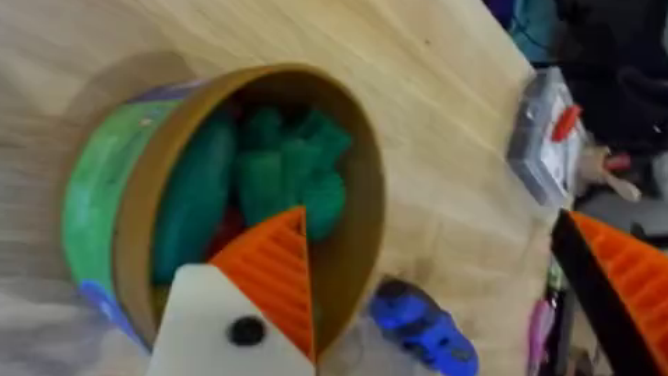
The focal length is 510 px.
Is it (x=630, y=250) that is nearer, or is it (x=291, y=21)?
(x=630, y=250)

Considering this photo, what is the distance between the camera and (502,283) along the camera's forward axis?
70.5 cm

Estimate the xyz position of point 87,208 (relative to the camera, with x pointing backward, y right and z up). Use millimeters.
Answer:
(-191, -94, -8)

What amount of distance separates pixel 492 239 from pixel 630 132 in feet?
3.724

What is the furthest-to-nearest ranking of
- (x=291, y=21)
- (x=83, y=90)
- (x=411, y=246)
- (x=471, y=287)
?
(x=471, y=287) > (x=411, y=246) > (x=291, y=21) > (x=83, y=90)

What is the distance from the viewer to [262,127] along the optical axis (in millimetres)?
221

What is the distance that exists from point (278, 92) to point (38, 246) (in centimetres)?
12.9

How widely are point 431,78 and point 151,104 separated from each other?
331 millimetres

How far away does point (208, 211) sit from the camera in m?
0.188

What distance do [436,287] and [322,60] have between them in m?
0.295

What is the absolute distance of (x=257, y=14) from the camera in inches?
12.21

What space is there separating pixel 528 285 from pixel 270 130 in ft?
2.272

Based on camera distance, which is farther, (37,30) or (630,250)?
(37,30)

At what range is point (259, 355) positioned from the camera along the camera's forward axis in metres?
0.105

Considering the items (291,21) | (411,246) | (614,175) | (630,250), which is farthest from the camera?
(614,175)

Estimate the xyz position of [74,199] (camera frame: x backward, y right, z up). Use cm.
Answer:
(-20.3, -10.5, -0.5)

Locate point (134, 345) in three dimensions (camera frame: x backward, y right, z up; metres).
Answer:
(-0.268, -0.108, -0.085)

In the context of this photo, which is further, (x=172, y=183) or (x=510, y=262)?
(x=510, y=262)

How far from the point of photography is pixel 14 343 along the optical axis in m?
0.219

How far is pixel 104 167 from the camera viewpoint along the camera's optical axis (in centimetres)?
19.0

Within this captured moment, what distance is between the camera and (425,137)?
488 mm

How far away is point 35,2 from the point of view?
213 millimetres

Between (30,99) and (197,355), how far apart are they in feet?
0.551
